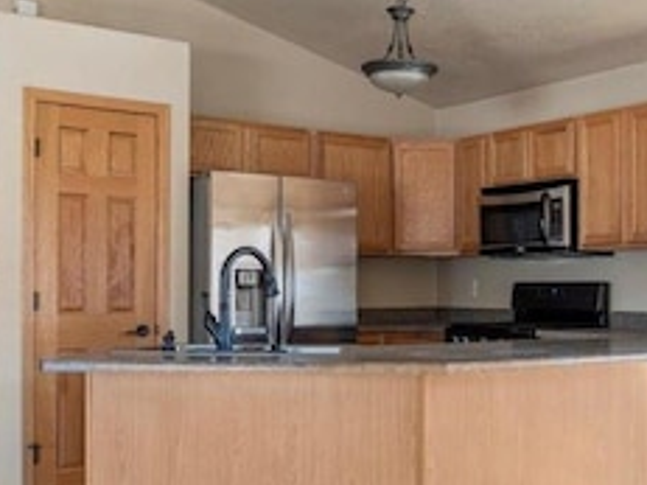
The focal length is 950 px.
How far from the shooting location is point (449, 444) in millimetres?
3070

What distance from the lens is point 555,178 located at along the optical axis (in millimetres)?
5318

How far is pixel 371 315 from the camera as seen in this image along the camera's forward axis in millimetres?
6562

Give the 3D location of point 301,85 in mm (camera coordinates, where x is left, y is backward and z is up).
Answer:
(126, -6258, 1011)

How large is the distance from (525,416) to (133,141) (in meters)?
2.69

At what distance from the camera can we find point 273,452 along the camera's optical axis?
3148 millimetres

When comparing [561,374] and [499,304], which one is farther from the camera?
[499,304]

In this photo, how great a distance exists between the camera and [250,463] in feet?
10.4

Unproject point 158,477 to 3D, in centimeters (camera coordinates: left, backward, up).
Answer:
(54, -322, -79)

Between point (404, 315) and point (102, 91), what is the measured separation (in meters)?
2.75

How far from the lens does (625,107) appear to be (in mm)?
4896

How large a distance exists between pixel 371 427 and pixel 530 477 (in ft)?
2.10

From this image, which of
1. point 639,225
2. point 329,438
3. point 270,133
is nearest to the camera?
point 329,438

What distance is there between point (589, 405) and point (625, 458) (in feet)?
1.00

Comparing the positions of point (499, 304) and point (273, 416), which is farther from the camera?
point (499, 304)

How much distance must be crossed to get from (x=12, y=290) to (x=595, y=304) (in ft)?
10.4

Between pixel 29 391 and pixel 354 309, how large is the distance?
187 centimetres

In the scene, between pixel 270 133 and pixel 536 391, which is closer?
pixel 536 391

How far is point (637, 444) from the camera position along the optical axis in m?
3.54

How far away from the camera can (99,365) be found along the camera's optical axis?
3098 millimetres

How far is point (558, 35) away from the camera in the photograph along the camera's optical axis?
510cm

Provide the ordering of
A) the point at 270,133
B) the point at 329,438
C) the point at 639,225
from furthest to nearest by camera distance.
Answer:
the point at 270,133 > the point at 639,225 > the point at 329,438

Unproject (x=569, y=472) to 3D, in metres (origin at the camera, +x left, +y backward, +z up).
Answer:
(-0.90, -3.36, -0.84)
